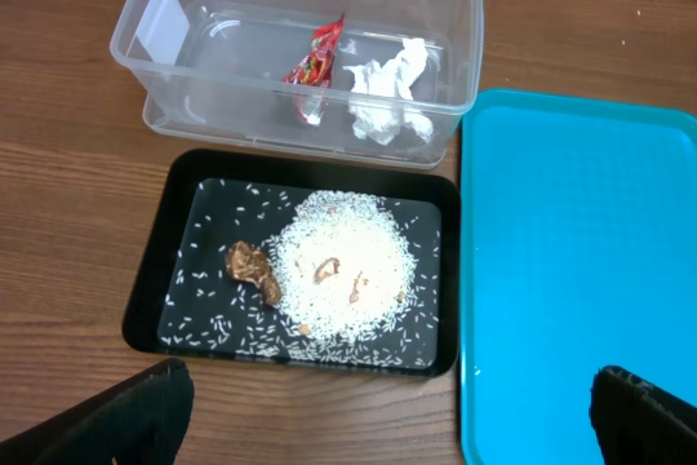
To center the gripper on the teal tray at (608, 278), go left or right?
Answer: Right.
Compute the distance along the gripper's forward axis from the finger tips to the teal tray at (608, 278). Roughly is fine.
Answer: 0.29 meters.
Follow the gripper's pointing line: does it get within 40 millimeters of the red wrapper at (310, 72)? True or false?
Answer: False.
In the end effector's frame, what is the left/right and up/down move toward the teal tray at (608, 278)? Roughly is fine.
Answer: 0.22 meters right and 0.15 meters down.
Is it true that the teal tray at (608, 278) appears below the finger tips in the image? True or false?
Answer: False.
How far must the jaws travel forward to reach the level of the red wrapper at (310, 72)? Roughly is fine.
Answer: 0.38 meters.
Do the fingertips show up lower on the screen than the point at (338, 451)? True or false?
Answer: False.
